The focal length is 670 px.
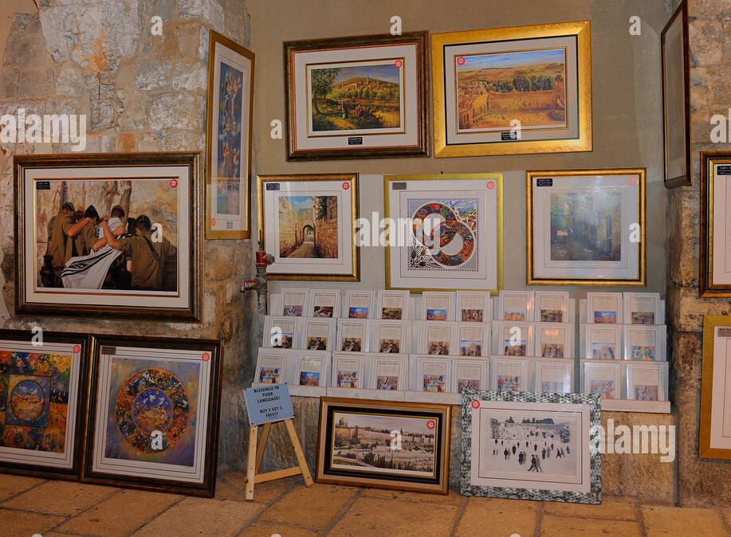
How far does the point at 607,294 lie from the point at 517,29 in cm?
165

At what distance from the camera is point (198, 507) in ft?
11.6

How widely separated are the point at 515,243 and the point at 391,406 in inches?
49.1

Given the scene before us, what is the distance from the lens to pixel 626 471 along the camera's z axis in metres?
3.48

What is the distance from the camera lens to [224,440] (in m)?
4.14

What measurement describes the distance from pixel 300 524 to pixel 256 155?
2389mm

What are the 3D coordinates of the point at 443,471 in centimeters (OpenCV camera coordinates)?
(42, 109, 359)

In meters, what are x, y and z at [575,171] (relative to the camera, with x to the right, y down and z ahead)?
(1.24, -0.57, 3.90)

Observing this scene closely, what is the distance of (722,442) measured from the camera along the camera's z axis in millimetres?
3368

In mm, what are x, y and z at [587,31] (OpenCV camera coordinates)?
(1289, -1378, 3861)

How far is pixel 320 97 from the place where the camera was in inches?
171

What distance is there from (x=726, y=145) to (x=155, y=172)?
3137 millimetres

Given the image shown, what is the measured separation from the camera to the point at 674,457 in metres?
3.45

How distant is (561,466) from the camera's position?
11.4ft

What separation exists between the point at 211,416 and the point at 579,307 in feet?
7.28

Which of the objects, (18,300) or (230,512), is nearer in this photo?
(230,512)

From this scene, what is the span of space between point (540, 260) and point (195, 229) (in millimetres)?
2048

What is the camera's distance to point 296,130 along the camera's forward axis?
4.40 meters

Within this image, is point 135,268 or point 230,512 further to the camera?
point 135,268

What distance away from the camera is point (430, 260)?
4.20m

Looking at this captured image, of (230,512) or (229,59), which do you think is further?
(229,59)
